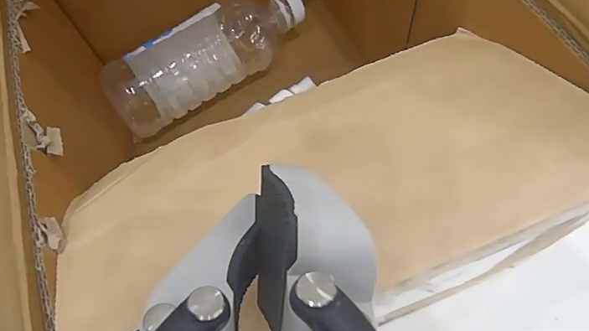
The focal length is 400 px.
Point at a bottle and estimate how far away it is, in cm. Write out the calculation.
Position in the image: (231, 38)
Edges: (114, 107), (302, 1)
Apparent span = √((302 - 114)² + (107 - 1)²) = 216 px
Real span ≈ 18.1 cm
Distance = focal length · real span / apparent span = 400 · 18.1 / 216 = 33.5 cm
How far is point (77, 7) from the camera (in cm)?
30.4
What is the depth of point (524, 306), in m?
0.262
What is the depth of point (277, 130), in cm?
19.0
